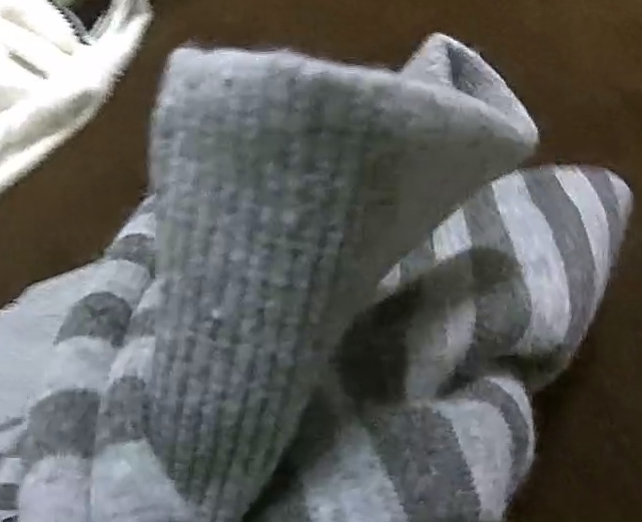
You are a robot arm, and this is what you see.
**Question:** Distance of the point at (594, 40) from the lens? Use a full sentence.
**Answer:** From where the picture was taken, the point at (594, 40) is about 0.276 meters away.

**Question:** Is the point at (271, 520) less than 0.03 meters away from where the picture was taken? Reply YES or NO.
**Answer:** NO.

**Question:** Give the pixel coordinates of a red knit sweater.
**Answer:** I don't see the red knit sweater anywhere in the frame.

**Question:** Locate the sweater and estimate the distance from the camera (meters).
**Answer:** (256, 403), 0.073 meters

